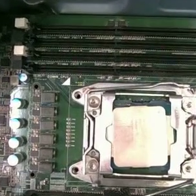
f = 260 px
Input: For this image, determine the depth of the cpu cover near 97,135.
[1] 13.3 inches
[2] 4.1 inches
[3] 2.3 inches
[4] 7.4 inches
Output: 4
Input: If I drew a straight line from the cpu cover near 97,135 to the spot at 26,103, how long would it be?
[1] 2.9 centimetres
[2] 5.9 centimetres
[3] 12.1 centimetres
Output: 2
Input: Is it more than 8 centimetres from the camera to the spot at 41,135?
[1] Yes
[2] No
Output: 1
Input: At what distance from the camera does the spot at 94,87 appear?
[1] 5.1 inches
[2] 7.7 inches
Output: 2
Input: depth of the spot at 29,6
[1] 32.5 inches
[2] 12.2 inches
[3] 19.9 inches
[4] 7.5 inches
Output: 4
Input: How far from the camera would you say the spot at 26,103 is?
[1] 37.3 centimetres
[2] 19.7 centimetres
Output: 2
